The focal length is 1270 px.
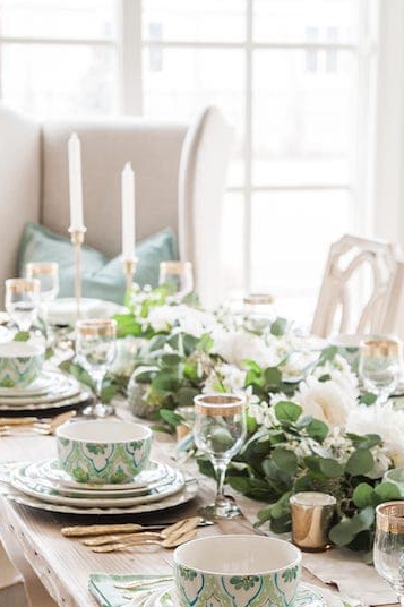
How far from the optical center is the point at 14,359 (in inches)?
86.8

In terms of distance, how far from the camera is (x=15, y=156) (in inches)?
158

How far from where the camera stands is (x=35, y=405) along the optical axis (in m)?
2.16

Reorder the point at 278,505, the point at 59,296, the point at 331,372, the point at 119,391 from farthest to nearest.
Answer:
the point at 59,296, the point at 119,391, the point at 331,372, the point at 278,505

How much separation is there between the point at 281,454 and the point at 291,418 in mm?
81

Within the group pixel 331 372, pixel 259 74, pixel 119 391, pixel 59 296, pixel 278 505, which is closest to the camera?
pixel 278 505

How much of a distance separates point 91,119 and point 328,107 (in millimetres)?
1011

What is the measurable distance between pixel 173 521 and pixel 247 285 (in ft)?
10.2

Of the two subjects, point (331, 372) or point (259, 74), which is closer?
point (331, 372)

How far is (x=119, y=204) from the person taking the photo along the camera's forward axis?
4.14 m

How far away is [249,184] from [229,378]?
2.74 m

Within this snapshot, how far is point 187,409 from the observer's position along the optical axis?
199 centimetres

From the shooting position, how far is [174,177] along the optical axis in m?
4.14

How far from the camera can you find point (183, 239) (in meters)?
3.94

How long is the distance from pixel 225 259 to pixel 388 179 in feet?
2.15

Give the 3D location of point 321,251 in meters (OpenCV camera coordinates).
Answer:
(0.45, -0.19, 4.78)

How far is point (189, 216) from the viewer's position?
12.8ft

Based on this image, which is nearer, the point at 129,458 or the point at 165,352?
the point at 129,458

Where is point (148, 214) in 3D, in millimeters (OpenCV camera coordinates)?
(-172, -286, 4134)

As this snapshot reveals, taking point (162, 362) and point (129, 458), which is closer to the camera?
point (129, 458)

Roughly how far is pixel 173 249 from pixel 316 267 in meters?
0.93

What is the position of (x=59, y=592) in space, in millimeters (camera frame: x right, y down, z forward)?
(-155, 314, 1377)

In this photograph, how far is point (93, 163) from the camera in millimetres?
4107
